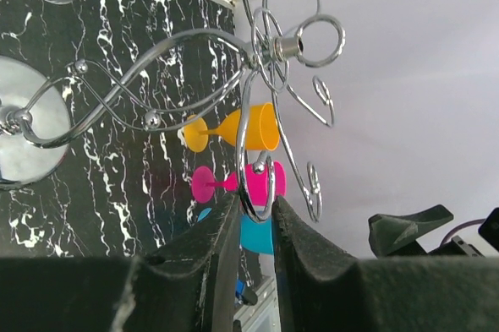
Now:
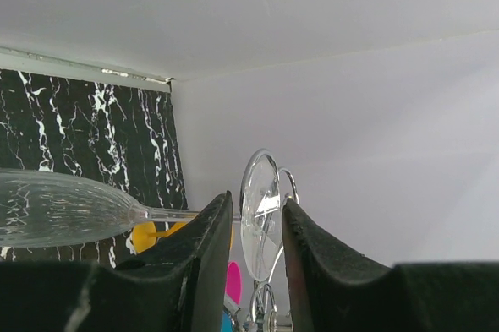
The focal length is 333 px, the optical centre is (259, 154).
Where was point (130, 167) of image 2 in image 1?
[186, 65]
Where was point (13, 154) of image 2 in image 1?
[76, 14]
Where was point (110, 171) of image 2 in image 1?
[165, 62]
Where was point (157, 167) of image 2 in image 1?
[214, 76]
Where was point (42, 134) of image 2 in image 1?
[103, 6]
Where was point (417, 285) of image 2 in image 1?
on the gripper
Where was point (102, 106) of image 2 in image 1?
[162, 0]
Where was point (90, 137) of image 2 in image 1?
[147, 24]
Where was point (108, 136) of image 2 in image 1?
[166, 29]
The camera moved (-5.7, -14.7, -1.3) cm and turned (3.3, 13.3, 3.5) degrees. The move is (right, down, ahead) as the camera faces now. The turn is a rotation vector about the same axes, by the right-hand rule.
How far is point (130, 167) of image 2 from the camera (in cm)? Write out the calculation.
Match in image 1: (186, 65)
Lens distortion: small
Corrected for the turn = (186, 65) rotated by (-3.3, -13.3, -3.5) degrees = (95, 86)
Shift in y = 86 - 167 = -81 px
Pixels from centre = 86 - 154 = -68 px
Depth = (focal length * move down - pixels from centre * move ahead) / shift = (333 * (-14.7) - (-68) * (-1.3)) / (-81) = (-4895.1 - 88.4) / (-81) = -4983.5 / (-81) = 61.5 cm
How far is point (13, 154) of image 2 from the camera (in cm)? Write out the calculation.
Match in image 1: (76, 14)
Lens distortion: small
Corrected for the turn = (76, 14) rotated by (-3.3, -13.3, -3.5) degrees = (-45, 29)
Shift in y = 29 - 154 = -125 px
Pixels from centre = 29 - 154 = -125 px
Depth = (focal length * move down - pixels from centre * move ahead) / shift = (333 * (-14.7) - (-125) * (-1.3)) / (-125) = (-4895.1 - 162.5) / (-125) = -5057.6 / (-125) = 40.5 cm
